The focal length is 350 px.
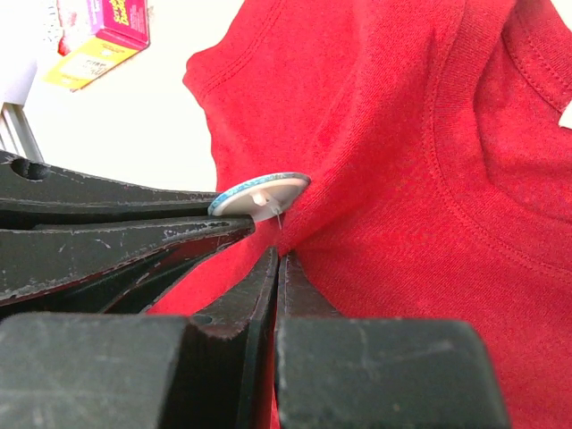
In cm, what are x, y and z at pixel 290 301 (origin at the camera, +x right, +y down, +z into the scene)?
(-0.1, 2.2, 8.8)

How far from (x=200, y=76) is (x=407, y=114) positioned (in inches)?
6.68

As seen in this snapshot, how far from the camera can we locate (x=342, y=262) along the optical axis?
17.0 cm

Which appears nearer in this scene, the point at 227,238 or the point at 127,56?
the point at 227,238

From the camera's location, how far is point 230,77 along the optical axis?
9.91 inches

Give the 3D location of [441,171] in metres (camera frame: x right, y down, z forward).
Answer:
(0.070, -0.020, 0.164)

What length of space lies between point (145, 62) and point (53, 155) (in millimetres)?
207

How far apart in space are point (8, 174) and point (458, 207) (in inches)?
6.71

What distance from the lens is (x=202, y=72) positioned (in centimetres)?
25.6

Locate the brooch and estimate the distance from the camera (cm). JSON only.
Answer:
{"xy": [261, 193], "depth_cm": 13.2}

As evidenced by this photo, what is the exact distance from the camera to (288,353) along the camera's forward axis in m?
0.032

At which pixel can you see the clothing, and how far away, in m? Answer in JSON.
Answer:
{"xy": [402, 179], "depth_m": 0.165}

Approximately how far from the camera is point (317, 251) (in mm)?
156

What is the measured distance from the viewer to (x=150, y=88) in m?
0.317

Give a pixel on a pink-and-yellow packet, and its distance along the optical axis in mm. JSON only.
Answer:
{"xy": [103, 37], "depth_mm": 293}

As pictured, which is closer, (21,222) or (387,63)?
(21,222)

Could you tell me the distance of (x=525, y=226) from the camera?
157 mm

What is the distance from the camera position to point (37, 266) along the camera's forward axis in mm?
88

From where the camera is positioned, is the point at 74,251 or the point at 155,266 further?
the point at 155,266

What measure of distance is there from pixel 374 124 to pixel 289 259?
0.060m
